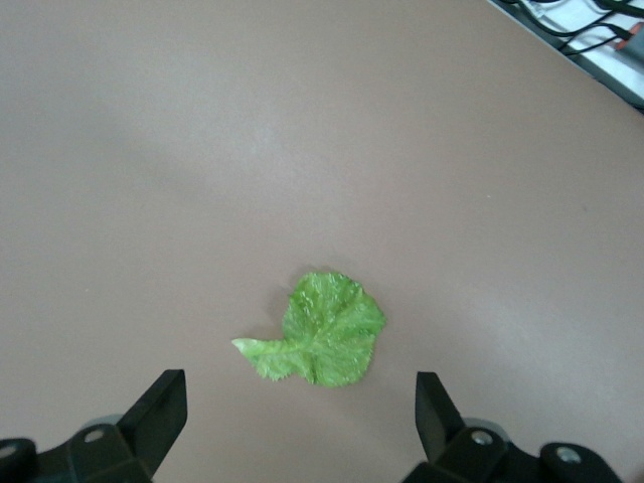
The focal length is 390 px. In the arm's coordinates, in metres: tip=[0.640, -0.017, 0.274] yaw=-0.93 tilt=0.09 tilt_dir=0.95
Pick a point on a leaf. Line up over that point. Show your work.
Leaf: pixel (332, 326)
Spot straight below the gripper: (323, 302)
Gap right in the image ≈ 0.009 m
Gap up in the image ≈ -0.028 m
Image right, in the arm's axes = (cos(yaw), sin(yaw)) = (cos(-0.93), sin(-0.93)) = (0.598, -0.802)
Image up, in the arm's axes = (-sin(yaw), cos(yaw)) = (0.802, 0.598)
Move = gap right × image right + gap up × image up = 0.009 × (0.598, -0.802) + (-0.028) × (0.802, 0.598) = (-0.017, -0.024) m
Goal = tip + move = (0.640, -0.017) + (-0.017, -0.024) = (0.623, -0.041) m
Length of the move = √((-0.017)² + (-0.024)²) = 0.029 m
Already lined up (within 0.02 m)? 0.029 ≥ 0.02, so no
